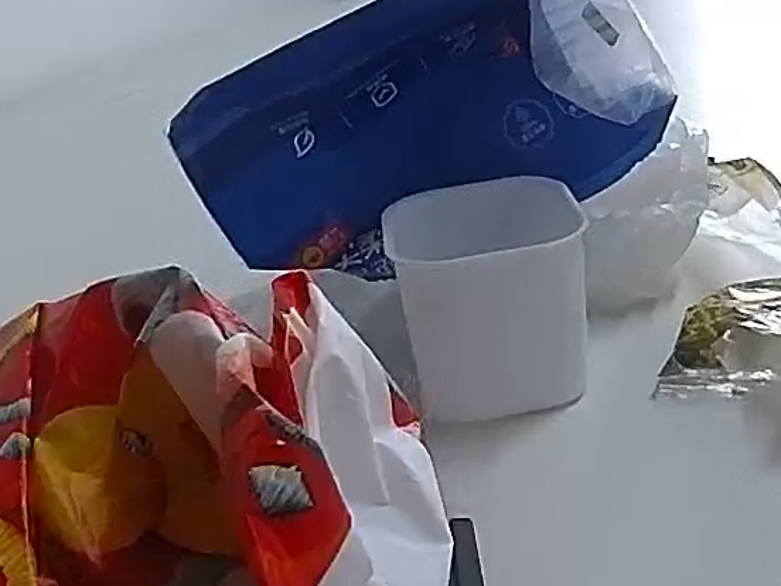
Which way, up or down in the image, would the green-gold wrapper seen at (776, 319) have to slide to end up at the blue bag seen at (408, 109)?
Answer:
up
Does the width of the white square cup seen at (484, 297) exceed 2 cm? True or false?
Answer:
True
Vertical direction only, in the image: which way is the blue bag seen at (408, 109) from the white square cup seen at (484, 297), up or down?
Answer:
up
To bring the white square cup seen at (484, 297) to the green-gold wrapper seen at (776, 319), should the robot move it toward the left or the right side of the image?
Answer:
right
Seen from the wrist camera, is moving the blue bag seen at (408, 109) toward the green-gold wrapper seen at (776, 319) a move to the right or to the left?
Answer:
right
